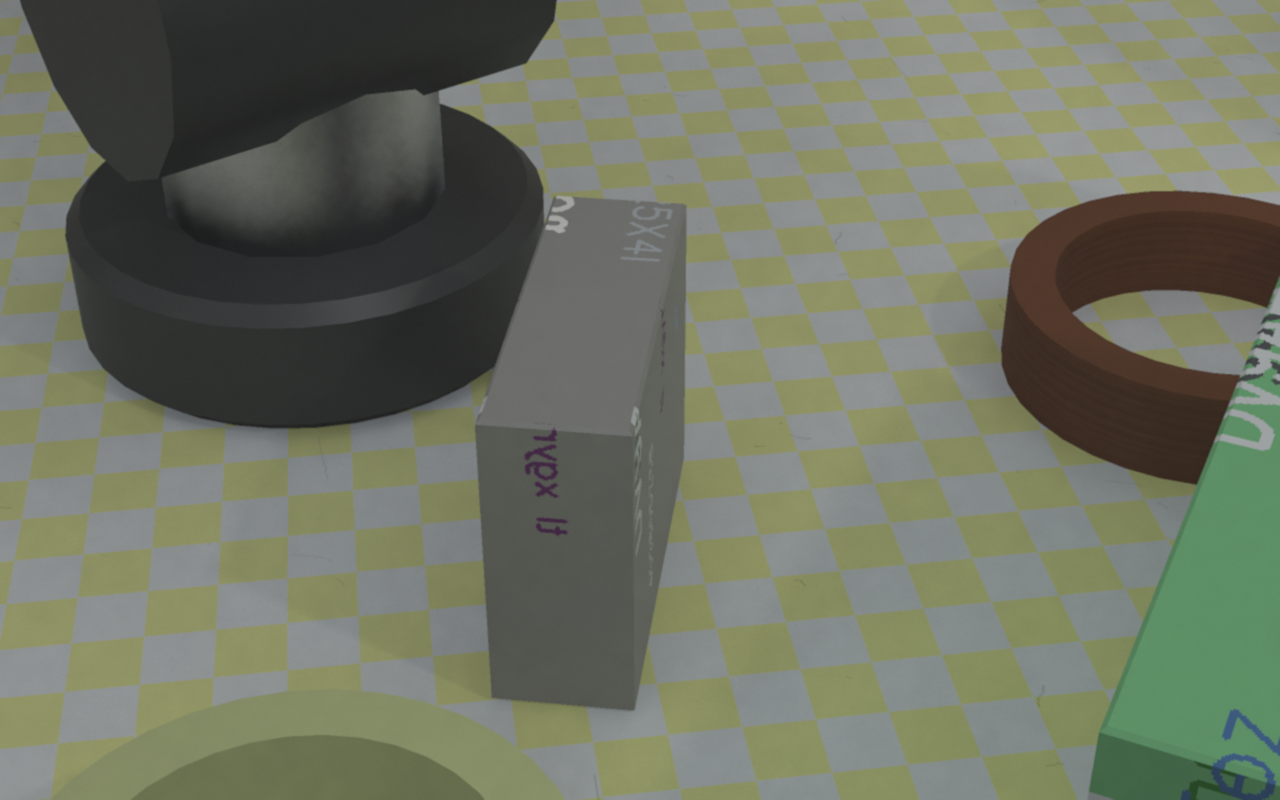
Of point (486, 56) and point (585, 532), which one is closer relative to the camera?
point (585, 532)

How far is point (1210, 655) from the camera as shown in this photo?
0.272m

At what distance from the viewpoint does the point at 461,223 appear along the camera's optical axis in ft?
1.622

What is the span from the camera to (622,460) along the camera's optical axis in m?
0.367

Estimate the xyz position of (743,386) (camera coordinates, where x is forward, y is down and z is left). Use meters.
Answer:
(0.498, -0.003, -0.026)

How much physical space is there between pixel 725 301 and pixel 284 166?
4.94 inches

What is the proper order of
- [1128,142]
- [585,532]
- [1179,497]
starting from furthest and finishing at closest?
[1128,142]
[1179,497]
[585,532]

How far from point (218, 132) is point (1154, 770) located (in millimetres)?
264

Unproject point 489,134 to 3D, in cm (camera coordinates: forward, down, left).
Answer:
(53.3, -7.0, 4.0)

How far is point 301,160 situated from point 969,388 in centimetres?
17.0

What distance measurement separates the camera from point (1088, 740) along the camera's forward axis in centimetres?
39.6

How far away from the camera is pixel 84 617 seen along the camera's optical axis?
1.402ft

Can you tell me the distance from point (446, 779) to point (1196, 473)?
0.652 feet

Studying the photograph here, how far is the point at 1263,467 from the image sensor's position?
307mm

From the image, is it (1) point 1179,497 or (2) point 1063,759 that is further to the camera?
(1) point 1179,497

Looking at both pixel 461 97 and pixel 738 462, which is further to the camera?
pixel 461 97

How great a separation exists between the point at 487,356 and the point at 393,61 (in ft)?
0.257

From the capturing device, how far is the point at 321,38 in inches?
17.29

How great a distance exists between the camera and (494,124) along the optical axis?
0.615 metres

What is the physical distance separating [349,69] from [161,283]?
7.0cm

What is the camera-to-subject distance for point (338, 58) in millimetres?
446

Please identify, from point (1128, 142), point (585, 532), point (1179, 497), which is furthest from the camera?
point (1128, 142)

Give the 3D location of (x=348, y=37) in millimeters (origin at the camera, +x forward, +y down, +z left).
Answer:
(444, -80, 64)
